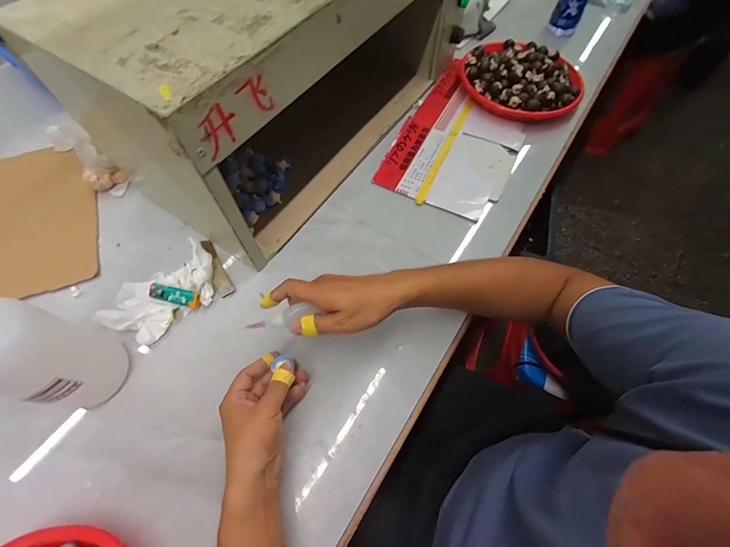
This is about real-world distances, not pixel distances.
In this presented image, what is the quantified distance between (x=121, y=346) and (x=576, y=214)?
5.191 ft

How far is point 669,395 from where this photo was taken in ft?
0.818

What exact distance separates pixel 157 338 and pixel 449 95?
70.3 cm

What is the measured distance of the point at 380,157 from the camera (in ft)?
2.054

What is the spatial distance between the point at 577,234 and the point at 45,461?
165.4cm

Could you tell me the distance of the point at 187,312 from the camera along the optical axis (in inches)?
19.27

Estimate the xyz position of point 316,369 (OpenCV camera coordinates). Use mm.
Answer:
(-66, 130, 445)

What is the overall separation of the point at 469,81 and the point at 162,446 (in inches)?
31.64

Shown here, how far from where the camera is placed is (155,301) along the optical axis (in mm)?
488

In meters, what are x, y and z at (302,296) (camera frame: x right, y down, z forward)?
(-0.071, 0.026, 0.376)

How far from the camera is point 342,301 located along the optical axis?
372 millimetres

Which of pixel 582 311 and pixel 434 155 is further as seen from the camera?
pixel 434 155

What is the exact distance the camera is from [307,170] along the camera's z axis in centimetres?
61.2

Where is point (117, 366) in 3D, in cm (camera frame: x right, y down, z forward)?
(-33.0, 12.4, 44.1)

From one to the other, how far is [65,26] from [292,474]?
0.545 metres

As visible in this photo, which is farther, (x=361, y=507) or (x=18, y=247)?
(x=18, y=247)

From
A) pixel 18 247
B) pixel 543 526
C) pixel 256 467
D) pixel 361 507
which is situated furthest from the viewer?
pixel 18 247

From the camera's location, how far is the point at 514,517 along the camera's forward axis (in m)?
0.328

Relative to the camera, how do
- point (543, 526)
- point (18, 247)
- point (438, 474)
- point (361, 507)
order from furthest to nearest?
point (18, 247), point (438, 474), point (361, 507), point (543, 526)

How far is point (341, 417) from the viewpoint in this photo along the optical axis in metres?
0.424

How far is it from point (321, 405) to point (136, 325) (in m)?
0.287

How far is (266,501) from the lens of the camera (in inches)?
13.23

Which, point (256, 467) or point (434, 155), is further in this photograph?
point (434, 155)
